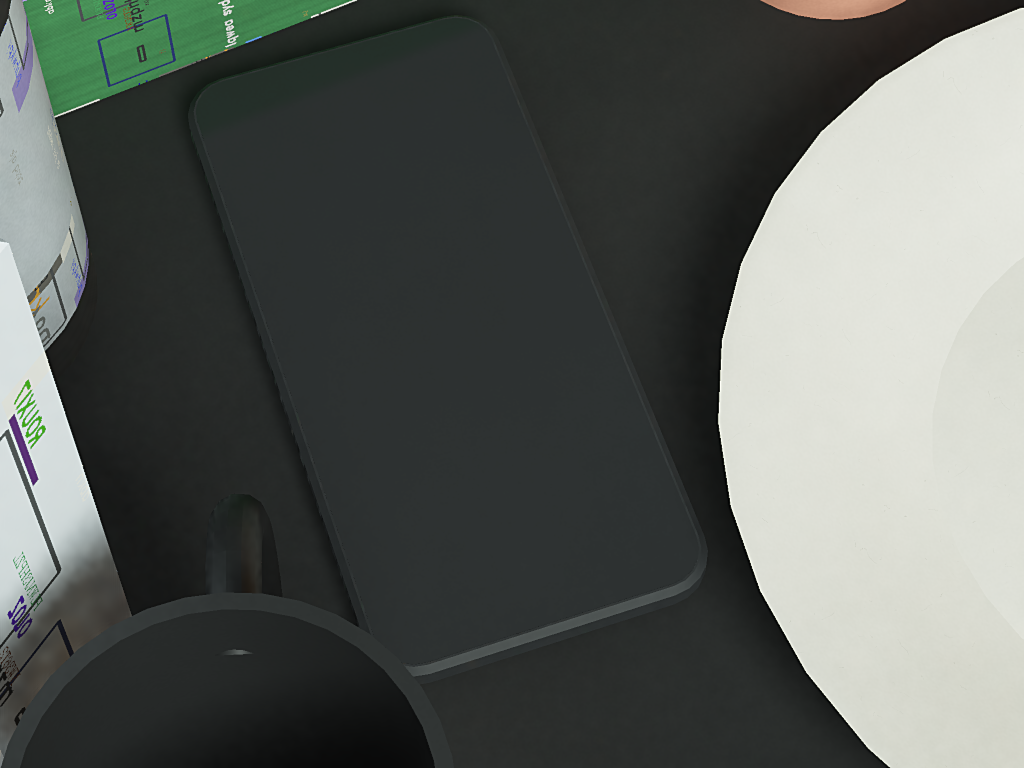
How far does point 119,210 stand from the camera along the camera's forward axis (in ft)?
1.934

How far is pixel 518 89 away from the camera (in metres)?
0.597

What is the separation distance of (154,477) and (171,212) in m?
0.067

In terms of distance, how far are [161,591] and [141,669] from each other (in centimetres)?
11.4

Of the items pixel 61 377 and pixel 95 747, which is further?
pixel 61 377

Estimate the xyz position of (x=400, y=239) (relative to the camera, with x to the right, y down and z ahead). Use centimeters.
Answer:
(-2.5, -3.2, 57.7)

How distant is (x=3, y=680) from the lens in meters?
0.456

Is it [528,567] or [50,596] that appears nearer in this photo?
[50,596]

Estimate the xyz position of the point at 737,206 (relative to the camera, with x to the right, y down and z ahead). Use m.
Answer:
(0.052, -0.041, 0.591)

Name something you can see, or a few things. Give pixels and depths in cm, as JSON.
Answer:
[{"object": "mug", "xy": [232, 680], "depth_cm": 45.0}]

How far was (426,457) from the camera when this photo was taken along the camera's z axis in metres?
0.552

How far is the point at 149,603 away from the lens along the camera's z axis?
545mm

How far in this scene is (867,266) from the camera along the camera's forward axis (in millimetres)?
569

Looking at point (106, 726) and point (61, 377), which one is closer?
point (106, 726)

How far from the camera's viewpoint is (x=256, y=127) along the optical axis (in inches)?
23.24

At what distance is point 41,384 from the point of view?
0.407 metres

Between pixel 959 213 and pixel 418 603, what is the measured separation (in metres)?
0.153

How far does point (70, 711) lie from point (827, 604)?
171 mm
